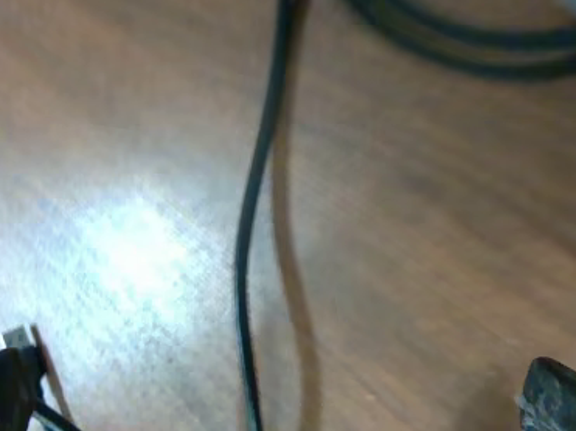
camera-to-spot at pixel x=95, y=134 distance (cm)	24.8
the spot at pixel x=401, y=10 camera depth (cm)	16.3
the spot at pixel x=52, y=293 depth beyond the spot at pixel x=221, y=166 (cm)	6.5
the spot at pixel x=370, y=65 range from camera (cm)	16.9
